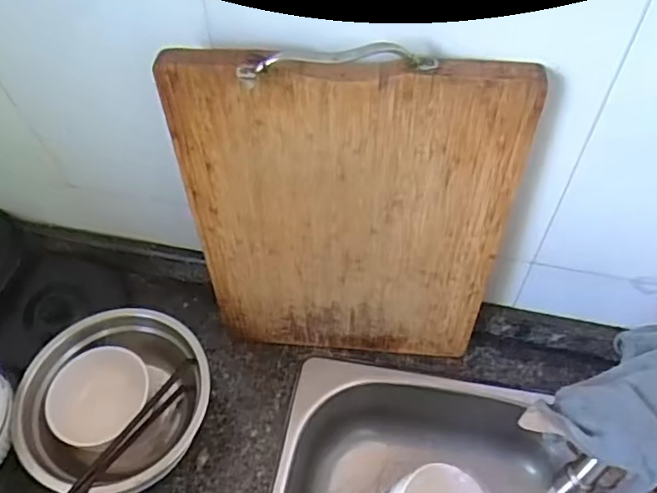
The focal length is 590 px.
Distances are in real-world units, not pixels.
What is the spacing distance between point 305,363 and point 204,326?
0.134 m

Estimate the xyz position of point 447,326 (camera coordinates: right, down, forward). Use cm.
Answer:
(12.7, 8.6, 63.1)

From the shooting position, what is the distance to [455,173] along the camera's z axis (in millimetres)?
466

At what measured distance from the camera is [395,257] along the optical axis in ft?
1.818

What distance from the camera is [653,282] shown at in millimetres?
570

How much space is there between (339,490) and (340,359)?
15.8 cm

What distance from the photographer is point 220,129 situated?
0.457 m

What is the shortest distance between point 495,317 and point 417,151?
0.925ft

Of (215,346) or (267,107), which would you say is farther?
(215,346)

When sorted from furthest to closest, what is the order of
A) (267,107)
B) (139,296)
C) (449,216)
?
(139,296) > (449,216) > (267,107)

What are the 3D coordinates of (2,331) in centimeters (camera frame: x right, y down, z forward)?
(-37.5, 9.8, 68.3)

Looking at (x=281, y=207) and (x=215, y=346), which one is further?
(x=215, y=346)

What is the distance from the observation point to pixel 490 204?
487mm

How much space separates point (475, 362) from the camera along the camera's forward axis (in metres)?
0.677

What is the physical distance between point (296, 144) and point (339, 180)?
49 millimetres

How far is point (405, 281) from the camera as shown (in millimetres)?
580

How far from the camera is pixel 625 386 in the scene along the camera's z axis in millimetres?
381

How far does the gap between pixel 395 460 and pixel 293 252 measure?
0.312 m

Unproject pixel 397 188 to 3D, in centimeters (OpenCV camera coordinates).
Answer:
(5.7, -4.8, 48.8)

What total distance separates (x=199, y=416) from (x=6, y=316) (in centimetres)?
27.5

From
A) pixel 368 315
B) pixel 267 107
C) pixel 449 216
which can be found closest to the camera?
pixel 267 107

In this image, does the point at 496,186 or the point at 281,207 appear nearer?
the point at 496,186

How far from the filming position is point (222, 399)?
66.3 cm
